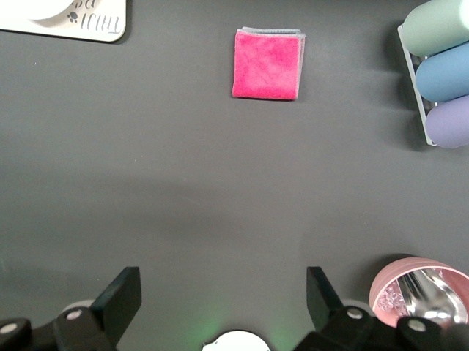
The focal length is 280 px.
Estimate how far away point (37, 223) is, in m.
0.651
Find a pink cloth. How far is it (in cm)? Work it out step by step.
Pixel: (267, 58)
Opposite edges: (234, 62), (301, 65)
Size in pixels = sqrt((301 - 234)^2 + (65 - 62)^2) = 67 px
Physical size: about 12.0 cm
Depth = focal length * physical size / size in pixels = 280 * 12.0 / 67 = 50.1 cm
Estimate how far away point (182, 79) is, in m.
0.546
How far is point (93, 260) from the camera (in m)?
0.661
